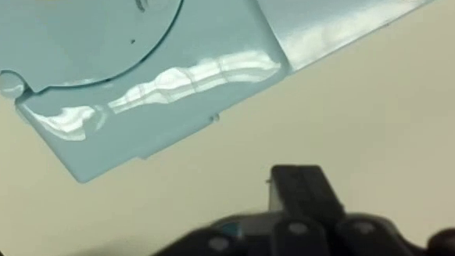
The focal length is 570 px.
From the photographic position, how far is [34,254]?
2.020ft

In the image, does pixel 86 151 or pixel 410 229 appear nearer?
pixel 86 151

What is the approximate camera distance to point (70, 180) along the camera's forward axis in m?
0.57

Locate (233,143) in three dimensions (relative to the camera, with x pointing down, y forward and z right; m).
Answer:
(0.015, 0.558, 0.006)

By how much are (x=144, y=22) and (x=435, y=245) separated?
7.69 inches

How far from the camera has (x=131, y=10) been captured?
280 mm

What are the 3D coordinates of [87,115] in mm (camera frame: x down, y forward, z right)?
(-7, 306, -76)

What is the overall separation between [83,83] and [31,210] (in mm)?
335

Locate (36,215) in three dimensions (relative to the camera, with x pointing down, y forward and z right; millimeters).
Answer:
(92, 589, -200)

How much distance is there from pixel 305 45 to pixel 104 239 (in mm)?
390

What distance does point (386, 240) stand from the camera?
0.414 ft

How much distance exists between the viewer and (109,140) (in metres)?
0.32

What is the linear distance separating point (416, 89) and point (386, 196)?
0.12 m

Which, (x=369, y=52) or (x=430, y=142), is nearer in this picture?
(x=369, y=52)

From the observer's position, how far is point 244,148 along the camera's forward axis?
0.56 m

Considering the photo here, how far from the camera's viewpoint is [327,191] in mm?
152

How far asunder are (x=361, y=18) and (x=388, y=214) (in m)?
0.37

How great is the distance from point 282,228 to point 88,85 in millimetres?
193

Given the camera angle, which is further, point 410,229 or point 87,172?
point 410,229

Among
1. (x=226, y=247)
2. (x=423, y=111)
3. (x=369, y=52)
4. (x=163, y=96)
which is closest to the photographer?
(x=226, y=247)

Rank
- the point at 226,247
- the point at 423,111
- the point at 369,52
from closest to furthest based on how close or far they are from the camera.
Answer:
the point at 226,247 → the point at 369,52 → the point at 423,111

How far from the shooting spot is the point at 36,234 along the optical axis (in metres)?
0.60

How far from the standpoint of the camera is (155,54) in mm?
292
